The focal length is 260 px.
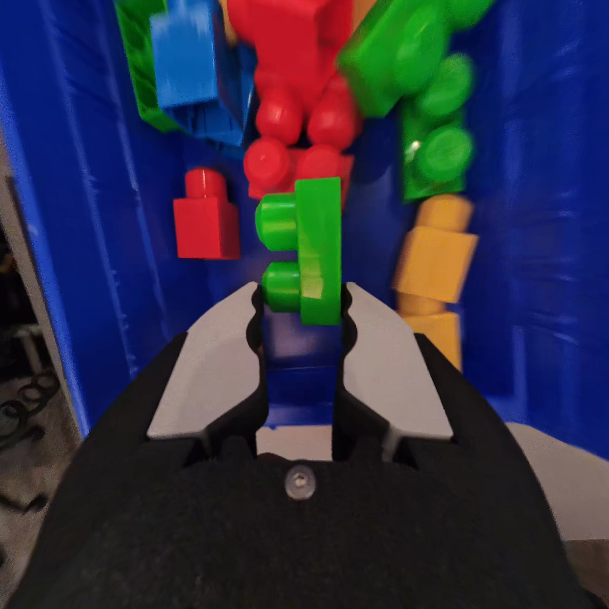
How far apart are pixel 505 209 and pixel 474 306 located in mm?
57

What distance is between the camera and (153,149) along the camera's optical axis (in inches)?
6.26

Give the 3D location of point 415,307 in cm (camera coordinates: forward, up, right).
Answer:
(15.4, -0.2, 6.7)

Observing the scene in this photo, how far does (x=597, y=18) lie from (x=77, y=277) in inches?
8.31

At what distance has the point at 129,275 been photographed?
0.461ft

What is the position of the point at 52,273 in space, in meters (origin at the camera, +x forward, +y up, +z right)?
(0.109, 0.013, -0.108)

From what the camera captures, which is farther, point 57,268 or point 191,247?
point 191,247

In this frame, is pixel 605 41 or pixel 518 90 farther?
pixel 518 90

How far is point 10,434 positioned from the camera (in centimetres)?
37.2

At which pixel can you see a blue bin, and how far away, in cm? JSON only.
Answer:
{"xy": [82, 197], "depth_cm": 12.1}

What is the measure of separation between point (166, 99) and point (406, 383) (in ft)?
0.536

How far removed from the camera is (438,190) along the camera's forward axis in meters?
0.148

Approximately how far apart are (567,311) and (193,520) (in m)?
0.136

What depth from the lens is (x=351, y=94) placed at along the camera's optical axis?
0.135m

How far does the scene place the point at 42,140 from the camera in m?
0.108

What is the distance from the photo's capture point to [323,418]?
15.2cm

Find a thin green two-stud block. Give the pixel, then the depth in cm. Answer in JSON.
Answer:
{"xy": [316, 250], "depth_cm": 11.3}

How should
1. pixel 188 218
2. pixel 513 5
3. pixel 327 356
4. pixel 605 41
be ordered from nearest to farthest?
pixel 605 41, pixel 513 5, pixel 188 218, pixel 327 356

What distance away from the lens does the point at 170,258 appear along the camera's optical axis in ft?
0.550
